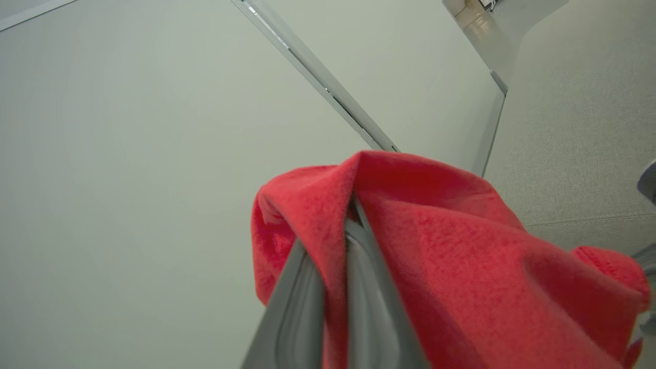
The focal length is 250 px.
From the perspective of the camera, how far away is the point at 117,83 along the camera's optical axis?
0.42m

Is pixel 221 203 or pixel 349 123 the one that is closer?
pixel 221 203

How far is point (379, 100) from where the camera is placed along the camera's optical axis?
0.81m

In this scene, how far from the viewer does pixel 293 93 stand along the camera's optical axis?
62.5 centimetres

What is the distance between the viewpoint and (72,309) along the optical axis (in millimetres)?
334

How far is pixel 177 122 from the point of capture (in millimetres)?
463

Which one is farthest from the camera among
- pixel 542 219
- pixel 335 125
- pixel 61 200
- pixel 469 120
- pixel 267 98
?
pixel 469 120

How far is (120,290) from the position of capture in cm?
37.2

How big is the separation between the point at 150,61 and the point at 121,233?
317 mm

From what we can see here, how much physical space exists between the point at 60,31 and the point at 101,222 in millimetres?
323

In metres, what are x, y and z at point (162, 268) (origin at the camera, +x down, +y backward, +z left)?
(0.161, -0.410, 0.285)

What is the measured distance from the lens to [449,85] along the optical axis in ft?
3.41

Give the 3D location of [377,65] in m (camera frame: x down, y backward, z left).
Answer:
(-0.362, -0.826, -0.160)

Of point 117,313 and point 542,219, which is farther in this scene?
point 542,219

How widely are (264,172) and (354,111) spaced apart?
0.35 m

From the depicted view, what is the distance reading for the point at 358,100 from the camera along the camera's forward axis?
757 millimetres

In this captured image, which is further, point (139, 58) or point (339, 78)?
point (339, 78)

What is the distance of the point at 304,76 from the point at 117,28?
1.289 ft

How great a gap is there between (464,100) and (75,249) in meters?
1.29

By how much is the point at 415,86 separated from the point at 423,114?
0.352 ft

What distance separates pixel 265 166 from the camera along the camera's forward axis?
1.803 feet

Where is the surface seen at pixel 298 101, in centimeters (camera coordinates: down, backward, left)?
(-18.6, -63.2, 7.9)

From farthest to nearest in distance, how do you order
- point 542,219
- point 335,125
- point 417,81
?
point 417,81 > point 335,125 > point 542,219
